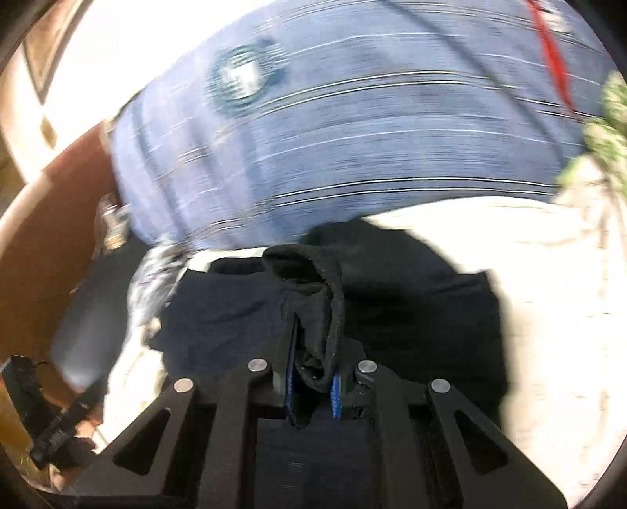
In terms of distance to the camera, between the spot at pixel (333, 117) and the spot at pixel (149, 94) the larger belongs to the spot at pixel (149, 94).
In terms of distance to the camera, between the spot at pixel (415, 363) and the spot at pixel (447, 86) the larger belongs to the spot at pixel (447, 86).
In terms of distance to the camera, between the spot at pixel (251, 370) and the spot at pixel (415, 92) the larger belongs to the spot at pixel (415, 92).
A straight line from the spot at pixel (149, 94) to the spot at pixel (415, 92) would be 547 mm long.
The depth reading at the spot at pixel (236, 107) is 332 mm.
